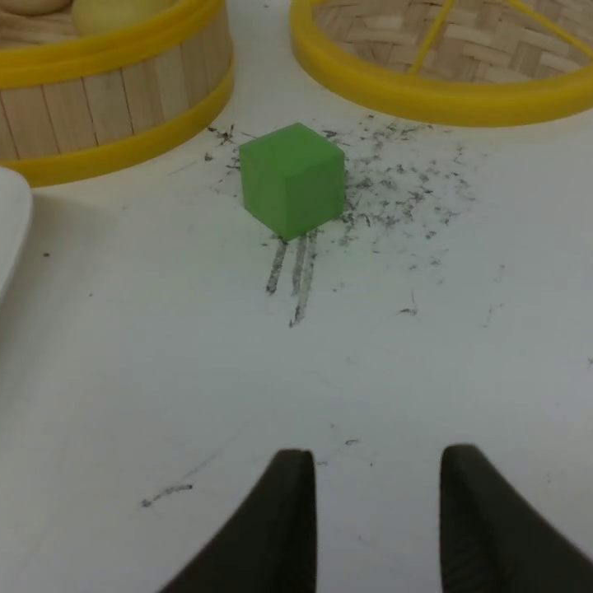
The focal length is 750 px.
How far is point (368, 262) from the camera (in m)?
0.330
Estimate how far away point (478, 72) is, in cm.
42.1
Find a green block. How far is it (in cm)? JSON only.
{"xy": [291, 161], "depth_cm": 32.4}
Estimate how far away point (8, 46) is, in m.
0.412
